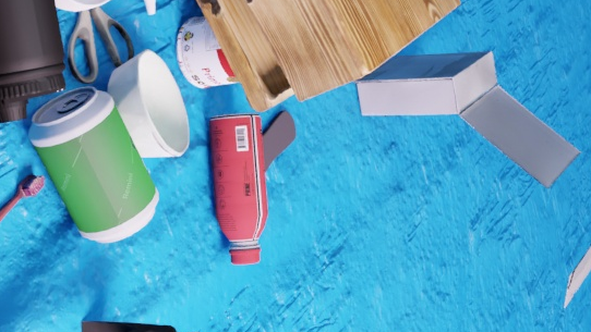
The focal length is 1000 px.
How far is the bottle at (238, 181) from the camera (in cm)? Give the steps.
Opposite edges: (233, 115), (244, 265)
Real size ≈ 17.9 cm
Size in the image = √((244 − 233)² + (265 − 115)²) = 150 px
Distance from the camera = focal length × real size ÷ size in the image = 1000 × 17.9 ÷ 150 = 119.3 cm
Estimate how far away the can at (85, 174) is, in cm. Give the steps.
Opposite edges: (59, 94), (128, 236)
Real size ≈ 15.6 cm
Size in the image = √((128 − 59)² + (236 − 94)²) = 158 px
Distance from the camera = focal length × real size ÷ size in the image = 1000 × 15.6 ÷ 158 = 98.7 cm
